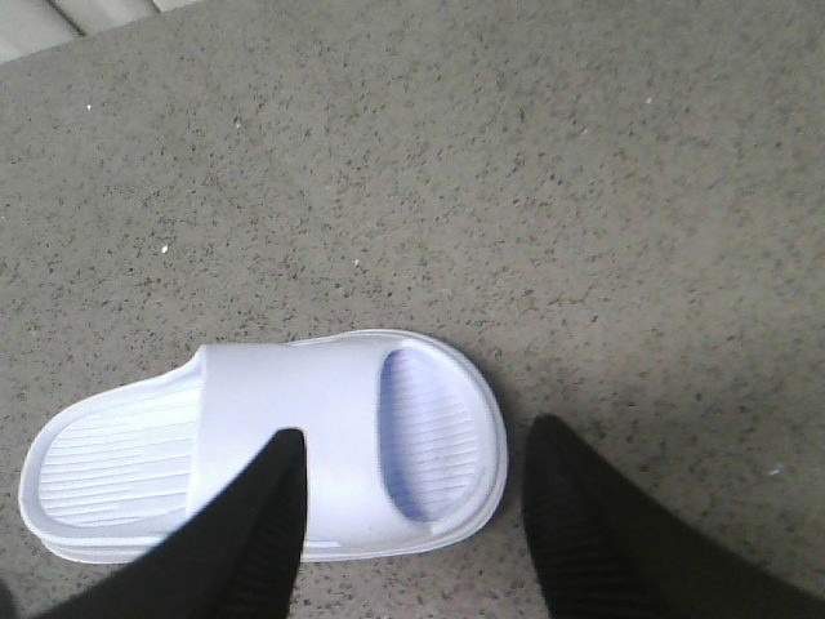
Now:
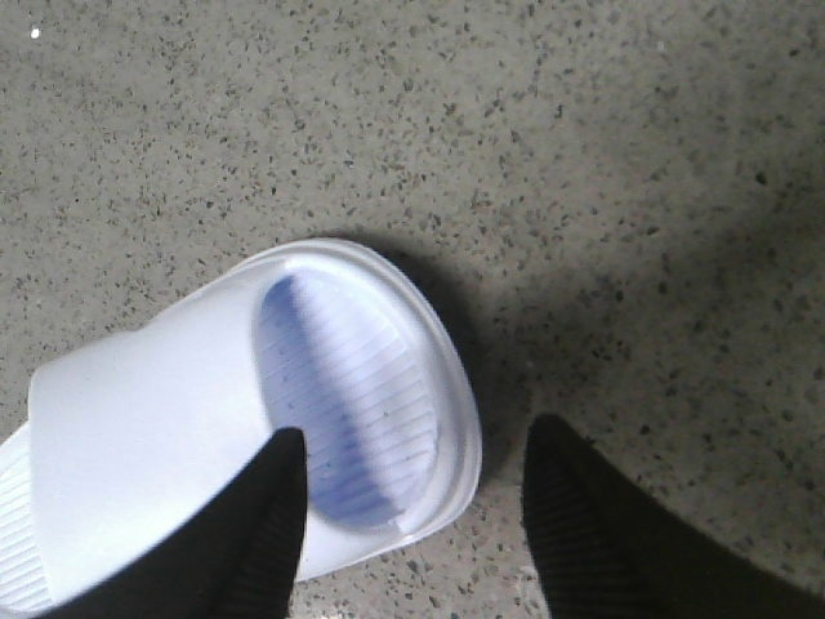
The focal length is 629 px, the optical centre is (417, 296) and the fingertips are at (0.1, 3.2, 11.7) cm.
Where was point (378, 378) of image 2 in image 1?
[439, 433]
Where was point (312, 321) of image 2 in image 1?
[403, 384]
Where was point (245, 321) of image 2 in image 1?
[372, 367]
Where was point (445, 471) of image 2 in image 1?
[476, 499]
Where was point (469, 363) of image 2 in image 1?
[509, 438]
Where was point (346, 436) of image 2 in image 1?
[404, 464]
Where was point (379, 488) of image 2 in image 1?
[418, 504]
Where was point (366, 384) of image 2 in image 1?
[427, 435]
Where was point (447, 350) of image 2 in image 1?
[499, 426]
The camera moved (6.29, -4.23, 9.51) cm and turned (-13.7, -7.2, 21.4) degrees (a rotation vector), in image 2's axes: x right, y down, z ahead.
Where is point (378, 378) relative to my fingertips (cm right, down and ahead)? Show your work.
Same point in image 1: (439, 433)
Lens distortion: small
Without the rotation = (439, 433) rotated by (13.7, 7.2, -21.4) degrees = (537, 253)
Disparity in x = 537 - 378 = 159 px
Pixels from centre = 537 - 417 = 120 px
Depth = (focal length * move right - pixels from centre * move ahead) / disparity = (629 * 6.29 - 120 * 9.51) / 159 = (3956.41 - 1141.2) / 159 = 2815.21 / 159 = 17.7 cm
Right of the camera = (x - centre x) * depth / focal length = (378 - 417) * 17.7 / 629 = -1.1 cm
Down from the camera = (y - centre y) * depth / focal length = (378 - 296) * 17.7 / 629 = 2.3 cm
From the fingertips = (right, down, depth) - fingertips = (-1.1, 2.3, 17.7) - (0.1, 3.2, 11.7) = (-1.2, -0.9, 6.0) cm
Would the fingertips close on that exact spot? no
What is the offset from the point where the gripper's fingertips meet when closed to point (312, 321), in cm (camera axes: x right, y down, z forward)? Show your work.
Same point in image 1: (403, 384)
Lens distortion: small
Without the rotation = (403, 384) rotated by (13.7, 7.2, -21.4) degrees = (486, 220)
Disparity in x = 486 - 312 = 174 px
Pixels from centre = 486 - 417 = 69 px
Depth = (focal length * move right - pixels from centre * move ahead) / disparity = (629 * 6.29 - 69 * 9.51) / 174 = (3956.41 - 656.19) / 174 = 3300.22 / 174 = 19.0 cm
Right of the camera = (x - centre x) * depth / focal length = (312 - 417) * 19.0 / 629 = -3.2 cm
Down from the camera = (y - centre y) * depth / focal length = (321 - 296) * 19.0 / 629 = 0.8 cm
From the fingertips = (right, down, depth) - fingertips = (-3.2, 0.8, 19.0) - (0.1, 3.2, 11.7) = (-3.3, -2.4, 7.3) cm
Would the fingertips close on that exact spot? no
